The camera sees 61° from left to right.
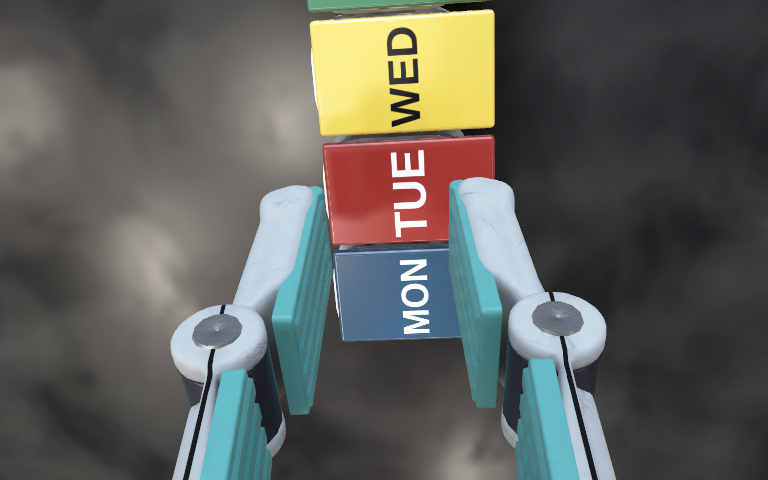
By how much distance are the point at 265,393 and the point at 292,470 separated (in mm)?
145

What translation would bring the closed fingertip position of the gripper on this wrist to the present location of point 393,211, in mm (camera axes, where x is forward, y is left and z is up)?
(35, -1, 13)

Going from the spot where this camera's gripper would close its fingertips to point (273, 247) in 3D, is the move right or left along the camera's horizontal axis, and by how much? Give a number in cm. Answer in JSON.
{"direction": "left", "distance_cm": 2.2}

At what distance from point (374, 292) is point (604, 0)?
0.100 meters

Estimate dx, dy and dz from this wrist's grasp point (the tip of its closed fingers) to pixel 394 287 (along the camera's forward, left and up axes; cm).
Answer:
(4.3, -0.2, -0.7)

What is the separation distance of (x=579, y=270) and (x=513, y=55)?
70 millimetres

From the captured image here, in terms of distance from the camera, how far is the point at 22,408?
0.233 m

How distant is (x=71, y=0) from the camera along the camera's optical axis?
18.0 cm

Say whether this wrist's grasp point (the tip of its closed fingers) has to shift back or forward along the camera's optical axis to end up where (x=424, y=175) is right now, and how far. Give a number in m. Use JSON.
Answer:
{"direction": "forward", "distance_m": 0.031}

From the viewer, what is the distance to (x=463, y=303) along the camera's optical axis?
127 mm

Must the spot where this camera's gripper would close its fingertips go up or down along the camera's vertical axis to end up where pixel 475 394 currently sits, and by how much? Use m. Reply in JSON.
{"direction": "down", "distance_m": 0.022}

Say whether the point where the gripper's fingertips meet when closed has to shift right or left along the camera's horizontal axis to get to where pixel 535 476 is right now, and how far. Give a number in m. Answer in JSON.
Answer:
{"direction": "right", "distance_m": 0.020}

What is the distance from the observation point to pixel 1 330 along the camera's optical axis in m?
0.221

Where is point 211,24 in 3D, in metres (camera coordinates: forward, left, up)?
(0.181, 0.048, 0.060)

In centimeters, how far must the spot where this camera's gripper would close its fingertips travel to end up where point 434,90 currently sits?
5.0

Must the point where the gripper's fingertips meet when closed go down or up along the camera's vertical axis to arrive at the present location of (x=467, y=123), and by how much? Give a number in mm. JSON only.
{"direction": "up", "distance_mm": 35}

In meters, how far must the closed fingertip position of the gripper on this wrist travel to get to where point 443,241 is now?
0.045

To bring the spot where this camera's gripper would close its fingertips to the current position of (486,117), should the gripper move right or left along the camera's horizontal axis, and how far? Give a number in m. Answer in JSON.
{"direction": "right", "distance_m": 0.024}

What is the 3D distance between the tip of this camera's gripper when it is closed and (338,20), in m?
0.062

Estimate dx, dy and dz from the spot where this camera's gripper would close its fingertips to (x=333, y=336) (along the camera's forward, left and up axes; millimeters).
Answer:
(79, 18, -26)
